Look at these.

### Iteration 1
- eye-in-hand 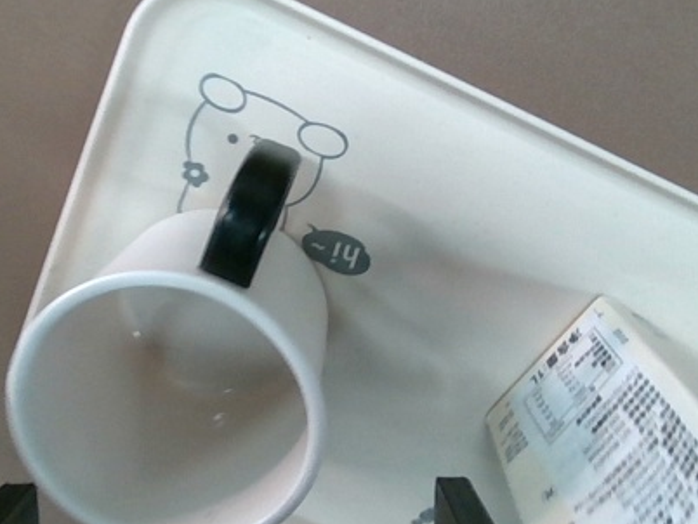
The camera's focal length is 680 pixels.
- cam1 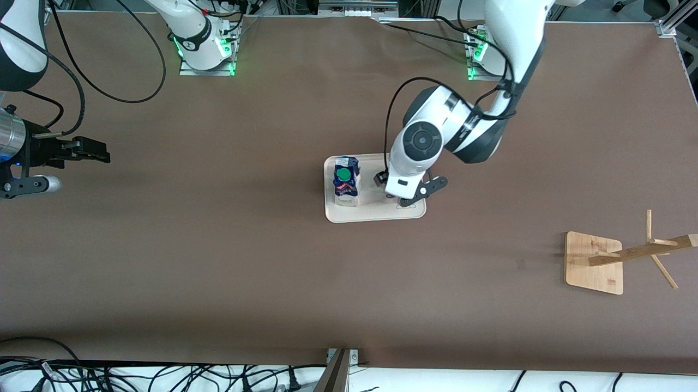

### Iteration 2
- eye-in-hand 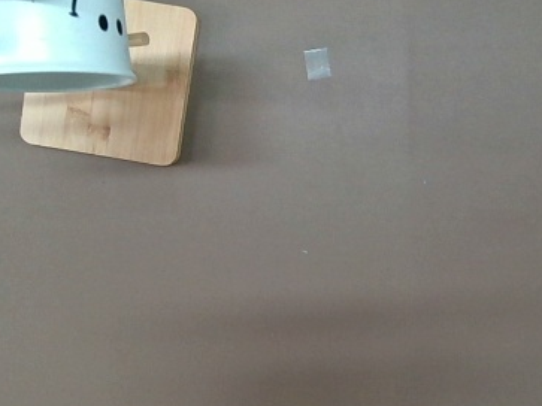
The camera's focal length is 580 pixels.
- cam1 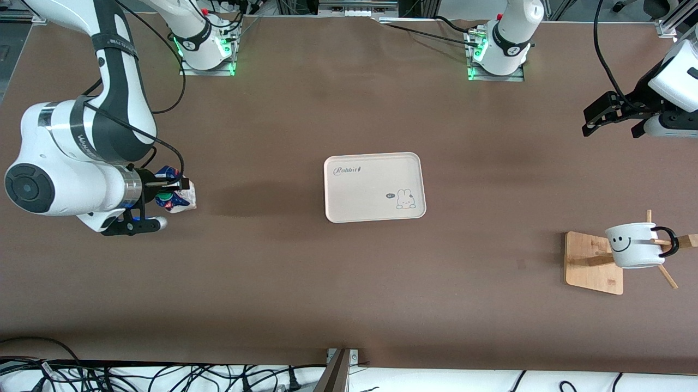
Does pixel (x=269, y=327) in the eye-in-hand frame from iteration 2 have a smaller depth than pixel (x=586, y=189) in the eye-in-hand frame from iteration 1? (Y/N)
N
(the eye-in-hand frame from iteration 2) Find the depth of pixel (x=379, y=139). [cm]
approximately 58.5 cm
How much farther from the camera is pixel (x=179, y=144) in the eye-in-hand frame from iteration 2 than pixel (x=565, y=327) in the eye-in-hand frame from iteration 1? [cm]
32.9 cm
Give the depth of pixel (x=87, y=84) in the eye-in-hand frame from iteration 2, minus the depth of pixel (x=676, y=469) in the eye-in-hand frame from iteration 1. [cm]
17.9 cm
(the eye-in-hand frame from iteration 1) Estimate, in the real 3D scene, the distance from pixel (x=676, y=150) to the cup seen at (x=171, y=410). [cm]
approximately 21.8 cm
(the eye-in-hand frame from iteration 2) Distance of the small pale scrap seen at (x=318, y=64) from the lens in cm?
approximately 59.0 cm
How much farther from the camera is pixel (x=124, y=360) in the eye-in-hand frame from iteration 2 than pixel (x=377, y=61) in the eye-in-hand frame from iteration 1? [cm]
38.9 cm
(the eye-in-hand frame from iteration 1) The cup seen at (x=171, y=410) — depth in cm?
approximately 27.4 cm
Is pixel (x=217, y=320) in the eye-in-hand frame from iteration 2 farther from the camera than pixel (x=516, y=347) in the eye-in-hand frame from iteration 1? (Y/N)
Y
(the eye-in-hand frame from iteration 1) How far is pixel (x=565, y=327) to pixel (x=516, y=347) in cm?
approximately 2.0 cm
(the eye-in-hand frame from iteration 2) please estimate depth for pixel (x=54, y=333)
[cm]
approximately 63.8 cm
